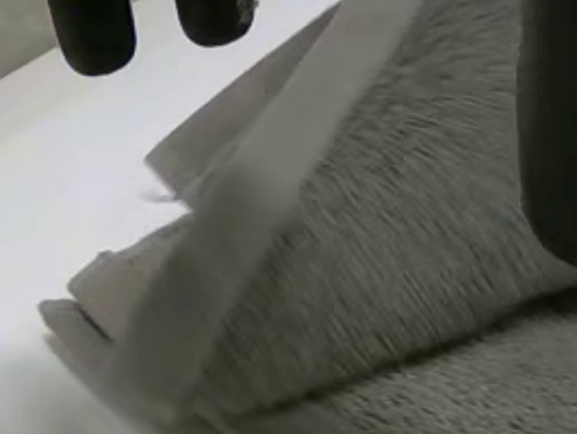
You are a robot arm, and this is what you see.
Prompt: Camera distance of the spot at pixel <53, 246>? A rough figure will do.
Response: 13 in, roughly.

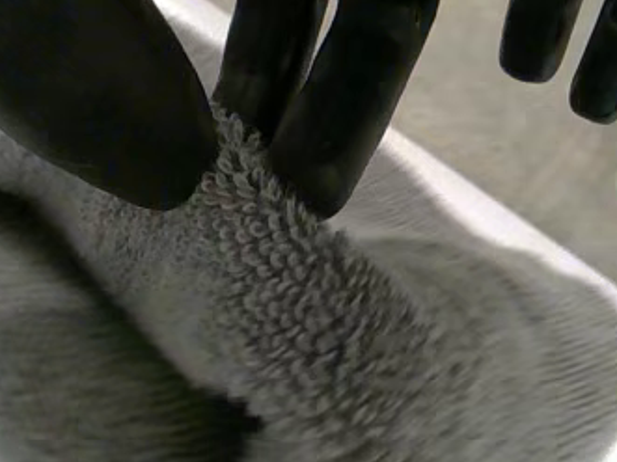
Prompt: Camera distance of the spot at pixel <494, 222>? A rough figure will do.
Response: 22 in, roughly.

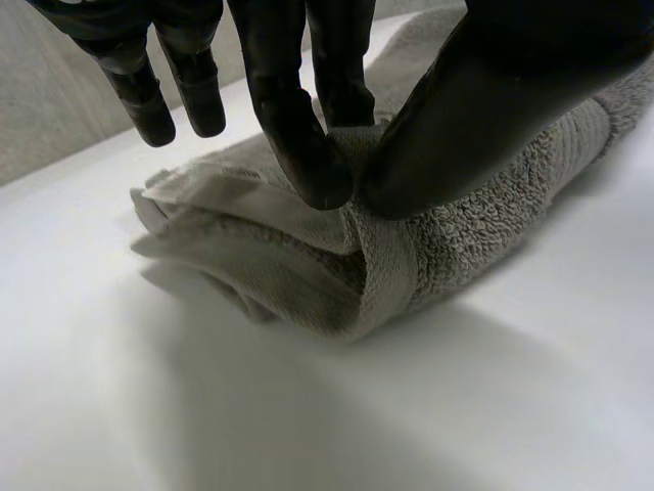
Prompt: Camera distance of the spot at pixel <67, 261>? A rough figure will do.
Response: 10 in, roughly.

